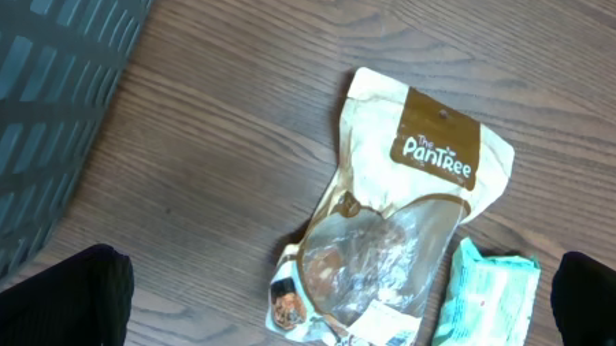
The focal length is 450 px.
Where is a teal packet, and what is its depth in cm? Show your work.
Location: (483, 323)
Endpoints: (447, 298), (530, 318)
Size in pixels = √((530 - 447)² + (318 - 298)²) = 85 px
Real size ≈ 7.2 cm
Distance from the camera = focal length · real size / size in pixels = 450 · 7.2 / 85 = 38.1 cm
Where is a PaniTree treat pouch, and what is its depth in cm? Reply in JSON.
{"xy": [423, 170], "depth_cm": 33.1}
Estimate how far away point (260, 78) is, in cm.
36.6
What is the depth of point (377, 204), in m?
0.343
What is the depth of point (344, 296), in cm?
32.7
